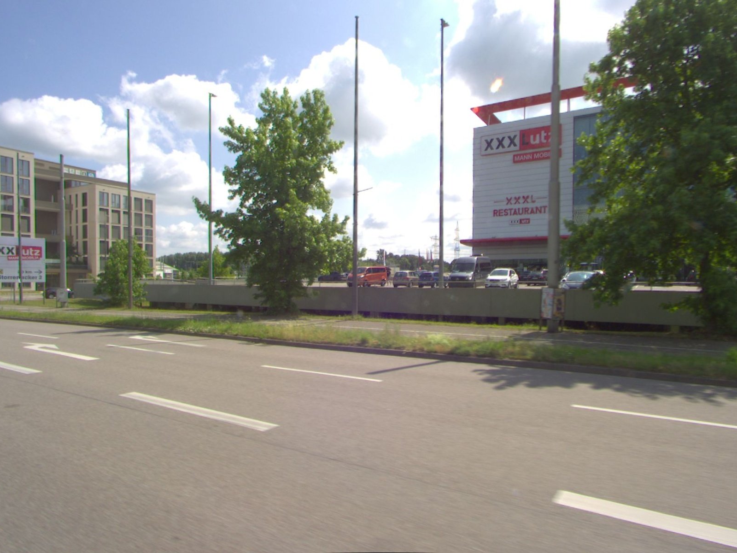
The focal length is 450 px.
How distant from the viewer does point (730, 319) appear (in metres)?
11.4

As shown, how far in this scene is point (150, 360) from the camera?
9.64m

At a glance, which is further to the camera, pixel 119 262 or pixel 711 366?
pixel 119 262

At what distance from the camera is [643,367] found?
26.1 feet

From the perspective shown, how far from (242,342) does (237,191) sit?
9963 mm

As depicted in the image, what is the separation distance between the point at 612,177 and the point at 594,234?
2.45 m

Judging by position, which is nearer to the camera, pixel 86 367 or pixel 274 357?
pixel 86 367

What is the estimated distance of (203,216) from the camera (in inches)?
756

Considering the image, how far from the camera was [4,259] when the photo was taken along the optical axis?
43.8m

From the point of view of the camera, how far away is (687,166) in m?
10.6

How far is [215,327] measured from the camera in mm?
14807

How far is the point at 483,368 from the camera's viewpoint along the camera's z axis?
8712mm

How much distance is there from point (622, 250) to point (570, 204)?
2426 inches

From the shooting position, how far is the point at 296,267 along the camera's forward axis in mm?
20249

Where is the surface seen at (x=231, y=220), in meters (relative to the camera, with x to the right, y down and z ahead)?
(-5.68, -2.21, 18.92)

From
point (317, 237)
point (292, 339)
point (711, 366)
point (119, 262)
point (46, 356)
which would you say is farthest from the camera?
point (119, 262)

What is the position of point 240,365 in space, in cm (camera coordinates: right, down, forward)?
(-257, 171, 913)

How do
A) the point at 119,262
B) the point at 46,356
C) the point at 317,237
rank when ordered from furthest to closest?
the point at 119,262 > the point at 317,237 > the point at 46,356

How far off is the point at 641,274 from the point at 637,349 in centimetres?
511

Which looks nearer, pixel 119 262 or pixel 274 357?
pixel 274 357

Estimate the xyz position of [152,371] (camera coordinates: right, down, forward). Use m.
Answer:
(-3.95, 1.68, 8.35)

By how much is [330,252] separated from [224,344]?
26.7 ft

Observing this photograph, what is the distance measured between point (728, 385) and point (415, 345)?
5844 millimetres
